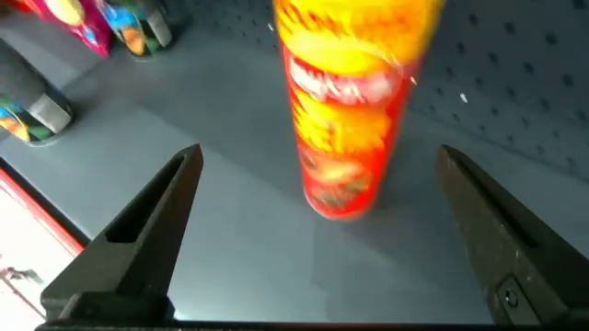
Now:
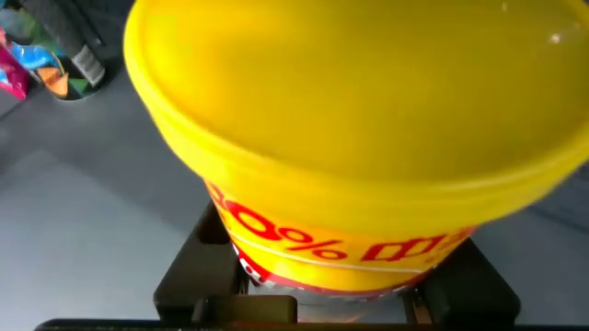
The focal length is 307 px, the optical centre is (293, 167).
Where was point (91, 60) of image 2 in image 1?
[162, 24]
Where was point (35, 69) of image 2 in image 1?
[120, 30]
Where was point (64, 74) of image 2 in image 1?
[142, 35]
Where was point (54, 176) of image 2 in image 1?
[133, 117]
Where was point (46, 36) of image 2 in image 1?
[132, 1]
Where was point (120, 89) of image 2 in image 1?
[182, 49]
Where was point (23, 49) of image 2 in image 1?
[115, 11]
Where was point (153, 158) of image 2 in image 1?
[210, 106]
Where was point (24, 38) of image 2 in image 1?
[116, 1]
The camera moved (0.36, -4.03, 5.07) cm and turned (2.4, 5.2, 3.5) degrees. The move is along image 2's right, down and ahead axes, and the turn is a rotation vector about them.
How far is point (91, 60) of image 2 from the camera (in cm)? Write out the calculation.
Match in image 1: (162, 24)
Lens distortion: small
With the camera's turn undone = (162, 24) rotated by (-2.4, -5.2, -3.5) degrees = (122, 43)
Disparity in x = 122 - 91 = 31 px
Pixels from centre = 122 - 293 = -171 px
Depth = (focal length * move right - pixels from centre * move ahead) / disparity = (307 * 0.36 - (-171) * 5.07) / 31 = (110.52 - (-866.97)) / 31 = 977.49 / 31 = 31.5 cm
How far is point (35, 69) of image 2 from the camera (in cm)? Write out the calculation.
Match in image 1: (120, 30)
Lens distortion: small
With the camera's turn undone = (120, 30) rotated by (-2.4, -5.2, -3.5) degrees = (77, 50)
Disparity in x = 77 - 35 = 42 px
Pixels from centre = 77 - 293 = -216 px
Depth = (focal length * move right - pixels from centre * move ahead) / disparity = (307 * 0.36 - (-216) * 5.07) / 42 = (110.52 - (-1095.12)) / 42 = 1205.64 / 42 = 28.7 cm
